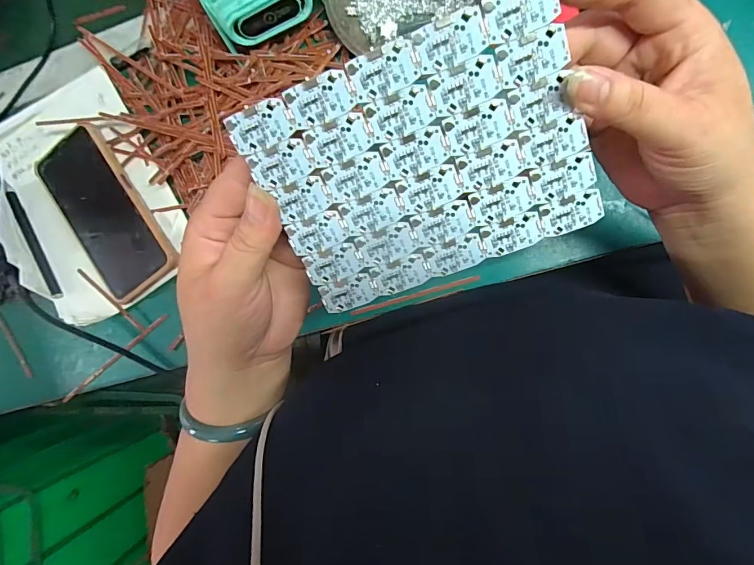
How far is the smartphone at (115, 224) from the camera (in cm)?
37.5
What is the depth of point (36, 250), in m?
0.391
